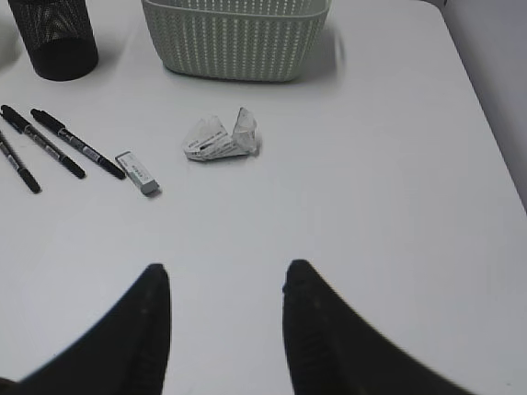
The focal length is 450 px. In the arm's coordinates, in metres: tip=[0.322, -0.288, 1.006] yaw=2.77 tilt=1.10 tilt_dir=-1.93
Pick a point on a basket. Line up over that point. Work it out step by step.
Basket: pixel (233, 38)
Spot straight below the gripper: below the image
Error right in the image ≈ 0.006 m
Error up in the image ≈ 0.362 m
Image right, in the arm's axes = (cos(yaw), sin(yaw)) = (cos(2.77), sin(2.77)) = (-0.932, 0.363)
Image up, in the arm's axes = (-sin(yaw), cos(yaw)) = (-0.363, -0.932)
Move = error right * image right + error up * image up = 0.006 * (-0.932, 0.363) + 0.362 * (-0.363, -0.932) = (-0.137, -0.335) m
Target = tip + move = (0.322, -0.288) + (-0.137, -0.335) = (0.185, -0.623) m
Length of the move = sqrt((-0.137)^2 + (-0.335)^2) = 0.362 m
Lined up already (within 0.02 m)? 0.362 >= 0.02, so no
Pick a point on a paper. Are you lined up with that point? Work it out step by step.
Paper: pixel (221, 137)
Spot straight below the gripper: below the image
Error right in the image ≈ -0.008 m
Error up in the image ≈ 0.263 m
Image right, in the arm's axes = (cos(yaw), sin(yaw)) = (cos(2.77), sin(2.77)) = (-0.932, 0.363)
Image up, in the arm's axes = (-sin(yaw), cos(yaw)) = (-0.363, -0.932)
Move = error right * image right + error up * image up = -0.008 * (-0.932, 0.363) + 0.263 * (-0.363, -0.932) = (-0.088, -0.248) m
Target = tip + move = (0.322, -0.288) + (-0.088, -0.248) = (0.234, -0.536) m
Length of the move = sqrt((-0.088)^2 + (-0.248)^2) = 0.263 m
Lined up (within 0.02 m)? 0.263 >= 0.02, so no
